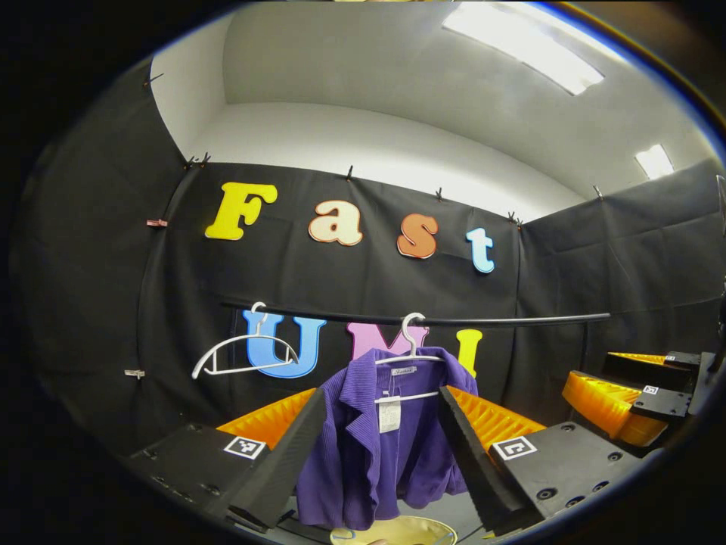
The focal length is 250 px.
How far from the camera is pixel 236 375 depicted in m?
0.771

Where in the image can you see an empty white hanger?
[243,356]

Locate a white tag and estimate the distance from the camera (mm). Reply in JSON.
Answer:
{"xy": [389, 413], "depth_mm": 404}

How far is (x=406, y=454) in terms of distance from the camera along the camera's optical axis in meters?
0.393

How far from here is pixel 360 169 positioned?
1164 mm

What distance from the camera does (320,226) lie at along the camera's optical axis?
3.293 ft

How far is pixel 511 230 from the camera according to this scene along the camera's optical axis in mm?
1261

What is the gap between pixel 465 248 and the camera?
1.139 meters

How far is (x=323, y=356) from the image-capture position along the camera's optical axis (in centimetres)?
86.5

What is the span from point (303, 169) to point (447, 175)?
104.1cm

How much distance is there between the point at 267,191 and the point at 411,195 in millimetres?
709

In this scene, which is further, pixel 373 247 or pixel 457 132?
pixel 457 132

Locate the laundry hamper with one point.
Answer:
(395, 532)

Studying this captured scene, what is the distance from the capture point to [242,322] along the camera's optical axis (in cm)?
83.6

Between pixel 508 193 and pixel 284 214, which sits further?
pixel 508 193

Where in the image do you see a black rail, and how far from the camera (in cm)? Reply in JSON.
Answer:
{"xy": [504, 322], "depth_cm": 38.2}

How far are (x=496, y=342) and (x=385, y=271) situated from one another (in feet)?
2.361

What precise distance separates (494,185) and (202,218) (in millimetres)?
1975

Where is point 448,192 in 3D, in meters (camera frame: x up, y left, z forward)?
(0.547, -0.505, 1.310)

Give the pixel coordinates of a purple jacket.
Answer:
(361,446)

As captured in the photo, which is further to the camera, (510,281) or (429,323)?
(510,281)

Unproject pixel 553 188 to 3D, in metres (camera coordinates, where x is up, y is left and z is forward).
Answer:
(1.027, -1.977, 1.821)
